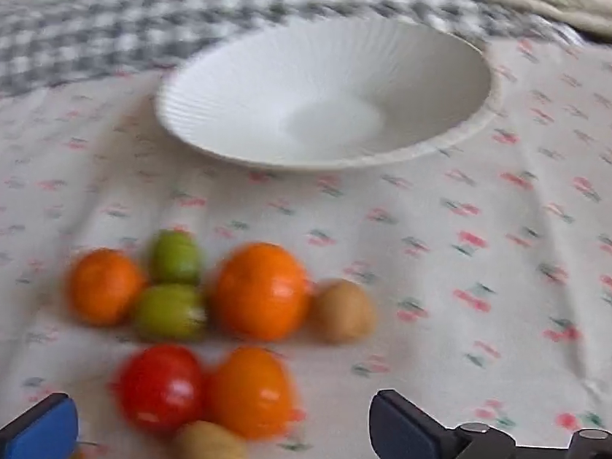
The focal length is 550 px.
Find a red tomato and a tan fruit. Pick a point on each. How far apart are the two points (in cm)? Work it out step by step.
Red tomato: at (162, 389), depth ≈ 19.7 cm
Tan fruit: at (211, 458), depth ≈ 17.9 cm
Offset across the image ≈ 2.8 cm
Depth offset = 19.7 − 17.9 = 1.8 cm
Straight-line distance = √(offset across the image² + depth offset²) = √(2.8² + 1.8²) = 3.3 cm
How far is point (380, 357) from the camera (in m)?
0.21
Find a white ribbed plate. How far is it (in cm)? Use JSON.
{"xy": [328, 101], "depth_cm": 37.5}
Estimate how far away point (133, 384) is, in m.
0.20
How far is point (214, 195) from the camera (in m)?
0.32
